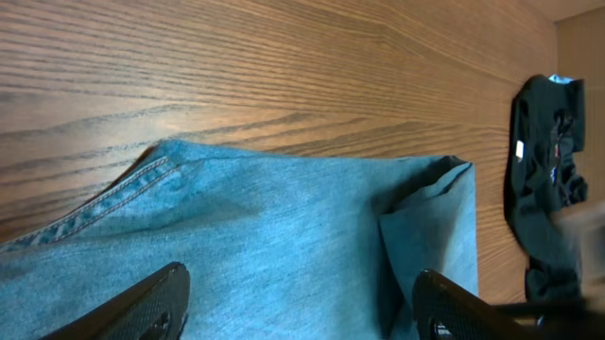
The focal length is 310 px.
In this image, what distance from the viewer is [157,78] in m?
0.191

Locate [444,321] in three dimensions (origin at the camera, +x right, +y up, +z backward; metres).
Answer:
(0.036, -0.038, -0.077)

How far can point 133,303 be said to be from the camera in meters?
0.066

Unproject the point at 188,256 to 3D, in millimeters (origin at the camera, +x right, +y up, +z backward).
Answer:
(-65, -49, -175)

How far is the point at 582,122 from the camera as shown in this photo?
26.67 inches

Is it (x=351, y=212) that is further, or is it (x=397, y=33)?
(x=397, y=33)

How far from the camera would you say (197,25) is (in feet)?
0.680

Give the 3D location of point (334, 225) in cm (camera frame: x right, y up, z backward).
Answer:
(2.7, -4.8, -27.3)

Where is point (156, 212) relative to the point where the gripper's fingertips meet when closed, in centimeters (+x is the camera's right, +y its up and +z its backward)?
(-8.3, 1.0, -8.0)

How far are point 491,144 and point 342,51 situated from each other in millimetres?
327

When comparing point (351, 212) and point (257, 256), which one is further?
point (351, 212)

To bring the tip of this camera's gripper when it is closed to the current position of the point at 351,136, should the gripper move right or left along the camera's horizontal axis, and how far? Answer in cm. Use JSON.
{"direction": "right", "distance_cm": 4.7}

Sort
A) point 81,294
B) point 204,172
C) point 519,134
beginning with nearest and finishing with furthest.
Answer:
point 81,294, point 204,172, point 519,134

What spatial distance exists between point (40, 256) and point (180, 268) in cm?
9.8

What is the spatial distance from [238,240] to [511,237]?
1.684 feet

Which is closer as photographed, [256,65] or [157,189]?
[157,189]

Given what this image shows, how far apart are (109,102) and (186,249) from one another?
0.096 metres

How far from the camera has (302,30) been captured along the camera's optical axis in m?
0.261

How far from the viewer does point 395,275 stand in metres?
0.298

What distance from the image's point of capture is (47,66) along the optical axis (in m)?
0.159

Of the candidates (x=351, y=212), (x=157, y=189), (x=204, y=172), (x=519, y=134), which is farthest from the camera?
(x=519, y=134)

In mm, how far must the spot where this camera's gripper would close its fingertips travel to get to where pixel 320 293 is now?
180

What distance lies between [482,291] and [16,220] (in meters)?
0.522

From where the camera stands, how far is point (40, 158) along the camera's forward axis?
0.513 feet

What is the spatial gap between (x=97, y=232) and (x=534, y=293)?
2.211ft

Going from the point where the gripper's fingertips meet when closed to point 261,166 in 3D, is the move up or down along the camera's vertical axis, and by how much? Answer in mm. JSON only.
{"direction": "up", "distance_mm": 37}

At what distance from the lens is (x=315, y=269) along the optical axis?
0.257 meters
